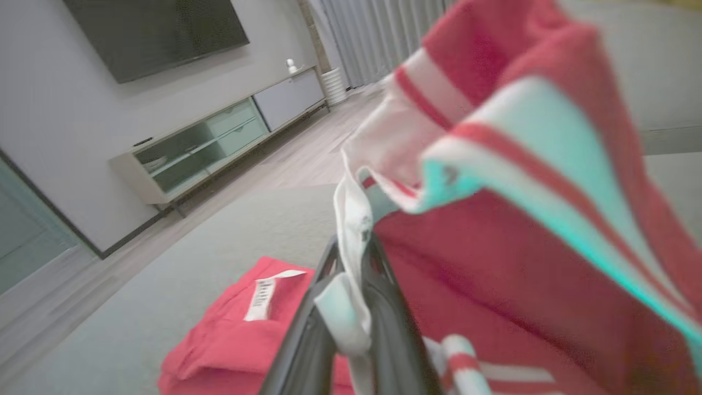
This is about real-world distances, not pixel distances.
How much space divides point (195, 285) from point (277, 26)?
3.184 m

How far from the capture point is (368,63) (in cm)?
350.4

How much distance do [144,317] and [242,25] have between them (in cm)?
280.5

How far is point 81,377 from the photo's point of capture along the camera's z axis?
0.939 feet

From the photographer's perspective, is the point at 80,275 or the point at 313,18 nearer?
the point at 80,275

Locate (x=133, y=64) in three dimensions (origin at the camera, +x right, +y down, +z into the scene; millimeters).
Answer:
(-1445, -1029, 1729)

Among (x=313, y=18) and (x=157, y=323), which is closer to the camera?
(x=157, y=323)

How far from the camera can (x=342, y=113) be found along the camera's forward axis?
2.706 metres

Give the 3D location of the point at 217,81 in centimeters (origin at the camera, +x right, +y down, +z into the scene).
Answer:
(-113.3, -116.8, 225.5)

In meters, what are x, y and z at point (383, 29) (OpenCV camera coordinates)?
(0.381, -2.267, 3.178)

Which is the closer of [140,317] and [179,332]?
[179,332]

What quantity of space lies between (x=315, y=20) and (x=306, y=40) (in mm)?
215

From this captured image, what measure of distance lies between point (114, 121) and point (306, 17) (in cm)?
217.8

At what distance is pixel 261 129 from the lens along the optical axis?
88.78 inches

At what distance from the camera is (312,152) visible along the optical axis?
198.1cm

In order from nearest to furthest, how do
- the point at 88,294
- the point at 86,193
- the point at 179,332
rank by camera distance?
1. the point at 179,332
2. the point at 88,294
3. the point at 86,193

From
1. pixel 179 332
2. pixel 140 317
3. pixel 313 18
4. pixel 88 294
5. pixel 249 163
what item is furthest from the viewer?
pixel 313 18

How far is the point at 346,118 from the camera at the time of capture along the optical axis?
245.1 centimetres

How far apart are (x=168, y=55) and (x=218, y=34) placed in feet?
1.632

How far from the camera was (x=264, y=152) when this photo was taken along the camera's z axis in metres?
2.521

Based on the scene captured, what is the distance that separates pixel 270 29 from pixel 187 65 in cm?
101.6

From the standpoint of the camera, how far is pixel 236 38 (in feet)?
7.529

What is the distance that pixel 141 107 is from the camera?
6.019 ft
